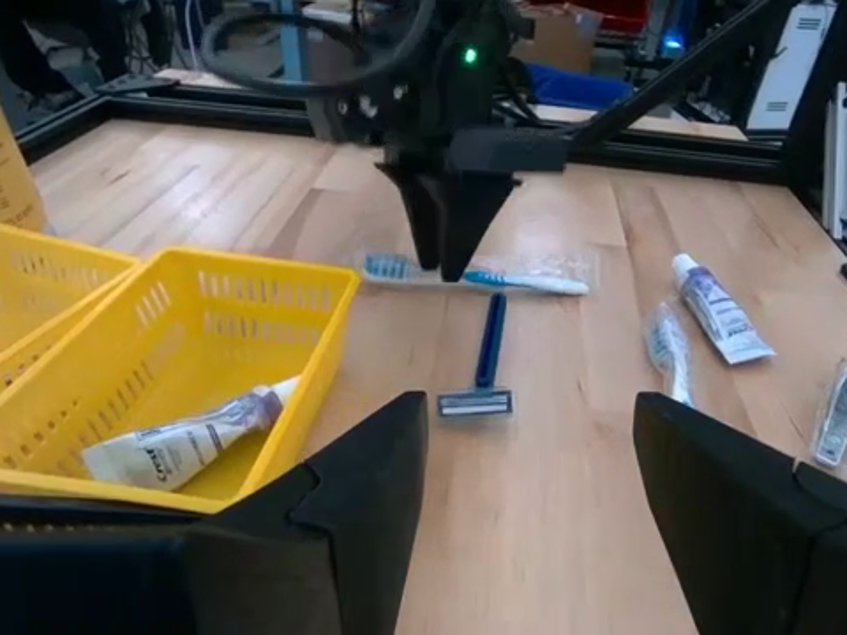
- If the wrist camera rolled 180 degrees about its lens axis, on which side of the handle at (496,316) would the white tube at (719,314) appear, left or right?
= left
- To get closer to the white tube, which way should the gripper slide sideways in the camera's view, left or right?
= right
